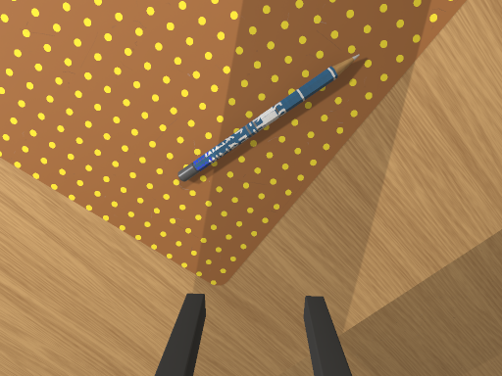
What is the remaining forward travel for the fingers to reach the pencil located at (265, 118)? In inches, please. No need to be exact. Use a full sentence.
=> Along where the gripper points, the separation between its tips and the pencil located at (265, 118) is 5 in.
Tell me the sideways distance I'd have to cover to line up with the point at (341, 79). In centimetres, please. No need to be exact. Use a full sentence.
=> The lateral offset of the point at (341, 79) from the gripper fingertips is 6 cm right.
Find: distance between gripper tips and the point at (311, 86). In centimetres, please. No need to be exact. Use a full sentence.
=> The gap from the gripper tips to the point at (311, 86) is around 14 cm.
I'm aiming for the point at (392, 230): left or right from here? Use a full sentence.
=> The side of the gripper that the point at (392, 230) is on is the right.
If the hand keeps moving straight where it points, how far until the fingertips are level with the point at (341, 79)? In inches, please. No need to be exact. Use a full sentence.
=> Only counting the approach direction, the point at (341, 79) is forward of the fingertip plane by 5 in.
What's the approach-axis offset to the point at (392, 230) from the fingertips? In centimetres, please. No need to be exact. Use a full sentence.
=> Measured along the approach axis, the fingertips are short of the point at (392, 230) by 13 cm.
